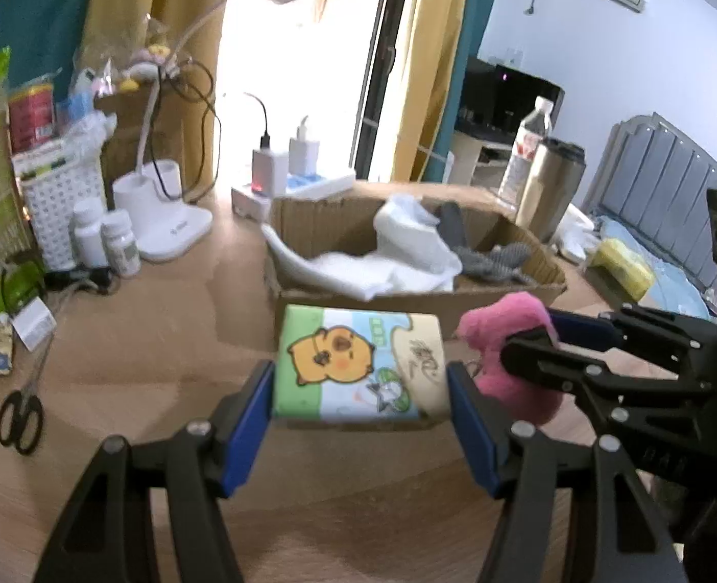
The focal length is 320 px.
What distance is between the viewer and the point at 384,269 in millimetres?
238

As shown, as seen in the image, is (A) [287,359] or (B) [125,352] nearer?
(A) [287,359]

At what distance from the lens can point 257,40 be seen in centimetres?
122.4

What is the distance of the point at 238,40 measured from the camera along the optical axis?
4.065 ft

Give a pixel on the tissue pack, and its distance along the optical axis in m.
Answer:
[361, 360], 0.110 m

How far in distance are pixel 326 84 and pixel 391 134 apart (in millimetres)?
726

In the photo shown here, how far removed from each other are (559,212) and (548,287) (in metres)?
0.26

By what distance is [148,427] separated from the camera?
15.8 cm

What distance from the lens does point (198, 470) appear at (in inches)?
2.30

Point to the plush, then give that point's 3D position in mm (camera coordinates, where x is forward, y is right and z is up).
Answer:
[521, 397], at (134, 81, -53)

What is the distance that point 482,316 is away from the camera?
163 mm

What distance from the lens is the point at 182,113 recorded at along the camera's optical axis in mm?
304

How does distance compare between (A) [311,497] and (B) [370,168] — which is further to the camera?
(B) [370,168]

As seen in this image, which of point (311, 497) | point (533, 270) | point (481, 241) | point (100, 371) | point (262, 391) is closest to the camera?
point (262, 391)

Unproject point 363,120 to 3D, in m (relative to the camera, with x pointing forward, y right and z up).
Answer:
(1.166, 0.020, 0.709)

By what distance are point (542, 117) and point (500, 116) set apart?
1.45 m

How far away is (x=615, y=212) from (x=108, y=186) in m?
2.46

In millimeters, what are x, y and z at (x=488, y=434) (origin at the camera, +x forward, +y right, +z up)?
(74, 35, -39)

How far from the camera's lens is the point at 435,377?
11.0 centimetres
